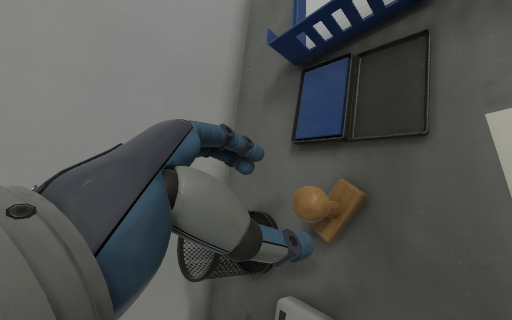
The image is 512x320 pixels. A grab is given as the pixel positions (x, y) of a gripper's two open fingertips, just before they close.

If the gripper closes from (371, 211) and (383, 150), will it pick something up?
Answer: No

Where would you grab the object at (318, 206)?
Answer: [[315, 235], [326, 179]]

